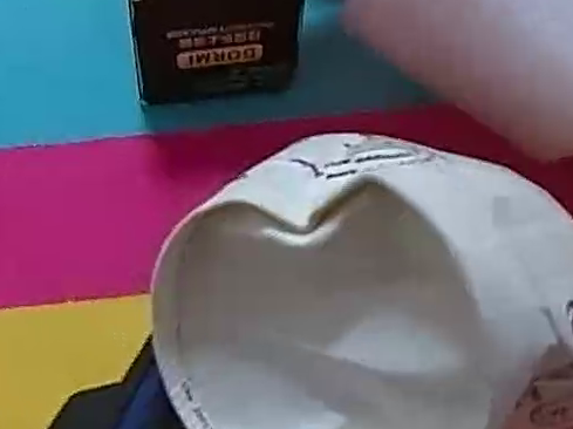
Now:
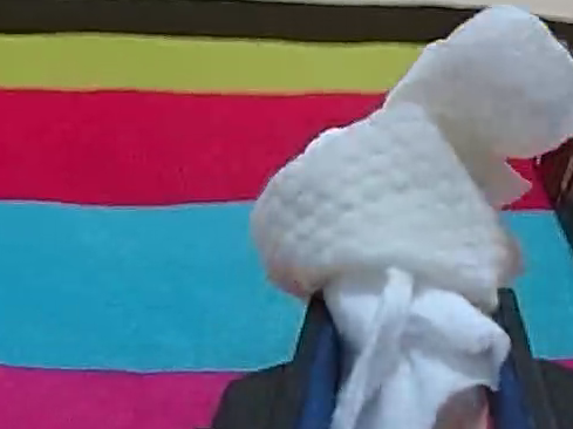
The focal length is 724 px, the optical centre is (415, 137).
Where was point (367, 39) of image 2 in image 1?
out of view
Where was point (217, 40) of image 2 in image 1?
out of view
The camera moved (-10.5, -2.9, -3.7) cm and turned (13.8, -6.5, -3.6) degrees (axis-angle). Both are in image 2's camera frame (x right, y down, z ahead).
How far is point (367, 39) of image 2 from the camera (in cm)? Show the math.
Same point in image 1: out of view, so can't triangulate
Depth: about 32.2 cm
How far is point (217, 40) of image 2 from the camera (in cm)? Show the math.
Same point in image 1: out of view, so can't triangulate
Depth: about 29.9 cm
